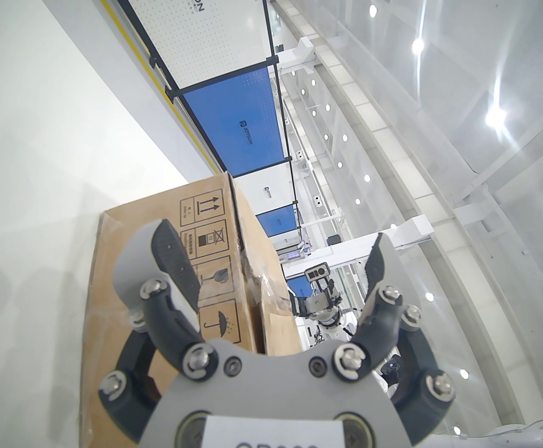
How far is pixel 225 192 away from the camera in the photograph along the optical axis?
200 millimetres

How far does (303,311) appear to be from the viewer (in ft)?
1.540

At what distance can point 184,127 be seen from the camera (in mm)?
2242

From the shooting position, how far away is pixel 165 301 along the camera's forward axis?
74 mm

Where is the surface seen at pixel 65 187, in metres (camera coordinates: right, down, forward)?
(-0.219, -0.038, 0.197)

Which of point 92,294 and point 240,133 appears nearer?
point 92,294

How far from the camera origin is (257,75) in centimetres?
205.8

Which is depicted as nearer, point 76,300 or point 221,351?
point 221,351

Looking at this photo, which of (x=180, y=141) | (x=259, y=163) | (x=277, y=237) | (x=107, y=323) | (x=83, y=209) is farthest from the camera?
(x=277, y=237)

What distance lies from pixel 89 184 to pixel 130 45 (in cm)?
210.9

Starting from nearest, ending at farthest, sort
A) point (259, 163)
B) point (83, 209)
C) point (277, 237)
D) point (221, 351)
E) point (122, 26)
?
point (221, 351), point (83, 209), point (122, 26), point (259, 163), point (277, 237)

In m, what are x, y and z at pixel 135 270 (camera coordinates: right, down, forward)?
(-0.057, 0.019, 0.079)

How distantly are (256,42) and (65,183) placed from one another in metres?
2.290

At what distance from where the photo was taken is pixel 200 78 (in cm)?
196.5

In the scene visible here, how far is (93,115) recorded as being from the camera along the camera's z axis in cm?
25.4

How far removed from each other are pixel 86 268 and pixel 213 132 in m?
2.699

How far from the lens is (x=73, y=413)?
136 mm

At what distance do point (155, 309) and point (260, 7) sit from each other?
2.384 m

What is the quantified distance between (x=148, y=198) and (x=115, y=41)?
1966 millimetres

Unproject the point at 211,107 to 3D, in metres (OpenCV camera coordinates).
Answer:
(-0.738, -1.321, 2.244)

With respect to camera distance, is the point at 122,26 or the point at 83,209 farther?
the point at 122,26

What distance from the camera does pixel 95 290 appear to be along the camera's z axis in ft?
0.616

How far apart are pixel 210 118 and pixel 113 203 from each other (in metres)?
2.504
